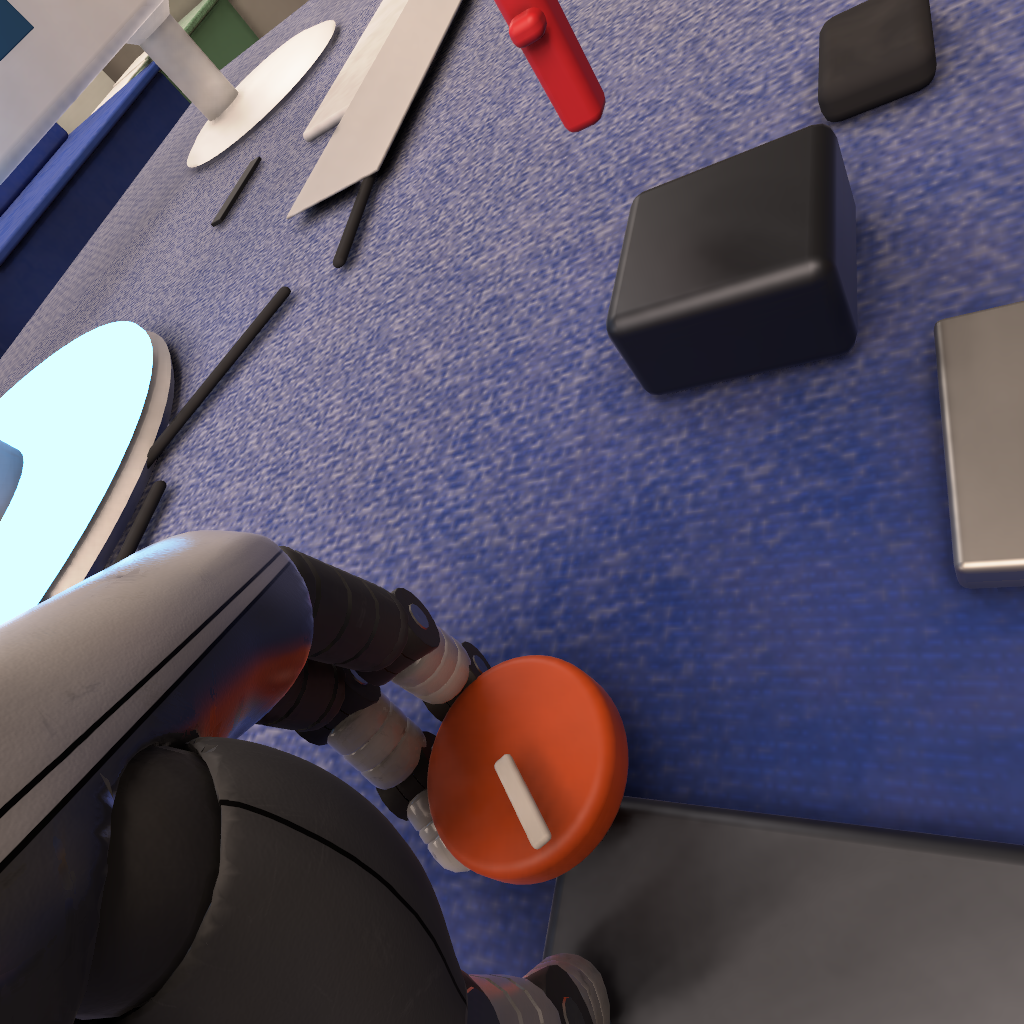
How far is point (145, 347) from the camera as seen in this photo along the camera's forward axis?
696mm

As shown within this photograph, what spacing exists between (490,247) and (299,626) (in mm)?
399

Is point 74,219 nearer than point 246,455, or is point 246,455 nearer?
point 246,455

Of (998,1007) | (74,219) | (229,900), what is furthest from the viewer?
(74,219)

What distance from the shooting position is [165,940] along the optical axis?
8.5 centimetres

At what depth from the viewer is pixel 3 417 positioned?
0.869m

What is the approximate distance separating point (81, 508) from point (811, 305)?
1.769 ft

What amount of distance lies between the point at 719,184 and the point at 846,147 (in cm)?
9.5

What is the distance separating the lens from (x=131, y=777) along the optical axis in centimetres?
9.1

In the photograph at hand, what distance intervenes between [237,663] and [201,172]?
1.269 m

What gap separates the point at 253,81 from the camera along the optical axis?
1212mm

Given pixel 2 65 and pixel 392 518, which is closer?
pixel 392 518

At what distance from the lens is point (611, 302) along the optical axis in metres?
0.301

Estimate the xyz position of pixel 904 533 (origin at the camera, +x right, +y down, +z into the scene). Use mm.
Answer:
(127, 7, 233)

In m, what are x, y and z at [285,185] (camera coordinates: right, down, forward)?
(-0.267, -0.384, 0.850)

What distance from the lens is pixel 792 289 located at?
0.257 m

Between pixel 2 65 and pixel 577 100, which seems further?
pixel 2 65

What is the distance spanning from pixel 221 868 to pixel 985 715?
195mm

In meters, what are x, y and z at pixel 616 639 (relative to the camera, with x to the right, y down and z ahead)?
(0.039, 0.048, 0.272)

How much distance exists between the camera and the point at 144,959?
0.084 metres

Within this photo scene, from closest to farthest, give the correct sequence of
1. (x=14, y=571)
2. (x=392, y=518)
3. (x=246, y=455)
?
(x=392, y=518)
(x=246, y=455)
(x=14, y=571)

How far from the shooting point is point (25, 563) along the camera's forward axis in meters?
0.564

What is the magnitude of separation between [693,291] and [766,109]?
19.9 cm
